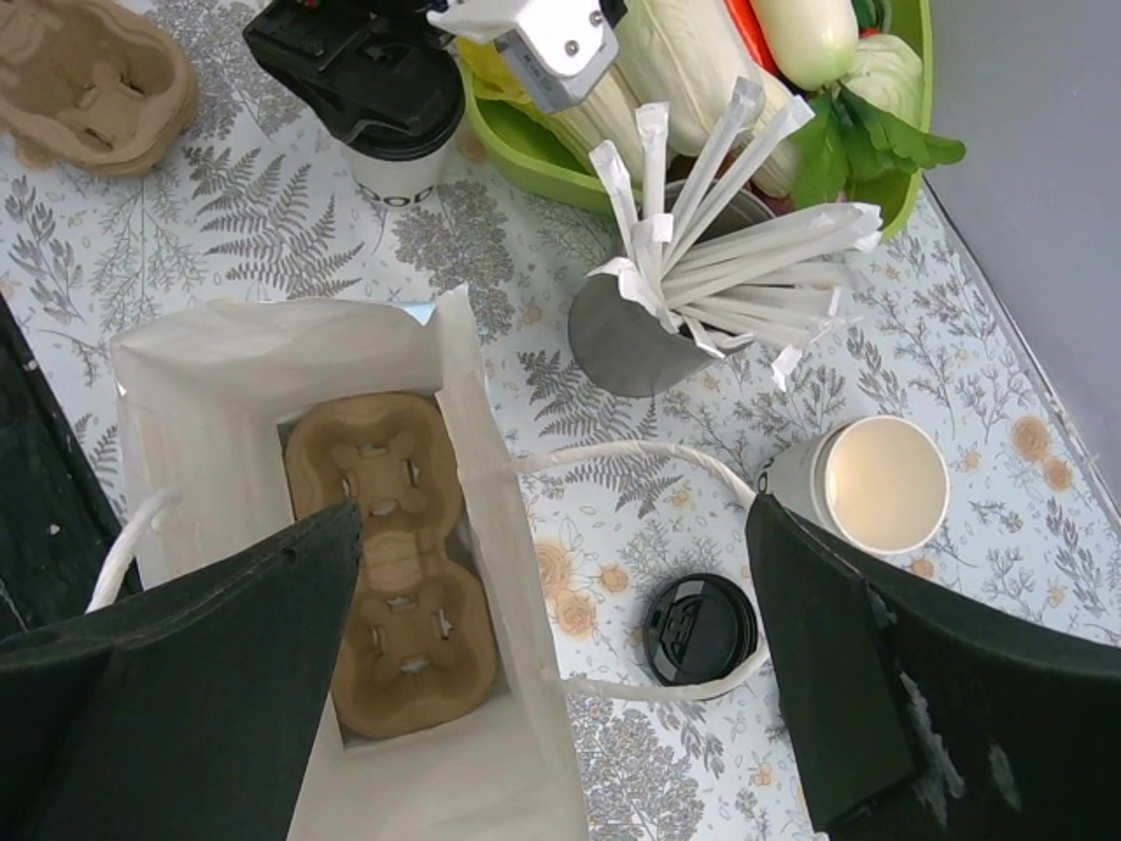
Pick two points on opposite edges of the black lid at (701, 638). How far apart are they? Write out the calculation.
Actual size ≈ 8.0 cm
Edge pixels: (686, 576), (712, 680)
Apparent size = √((712 - 686)² + (680 - 576)²) = 107 px
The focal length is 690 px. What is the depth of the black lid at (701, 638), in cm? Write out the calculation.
Depth = focal length · actual size / apparent size = 690 · 8.0 / 107 = 51.6 cm
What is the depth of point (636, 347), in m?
0.431
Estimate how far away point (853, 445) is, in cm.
44.6
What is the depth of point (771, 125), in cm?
36.8
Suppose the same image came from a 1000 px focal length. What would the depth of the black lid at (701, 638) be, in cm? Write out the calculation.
Depth = focal length · actual size / apparent size = 1000 · 8.0 / 107 = 74.8 cm
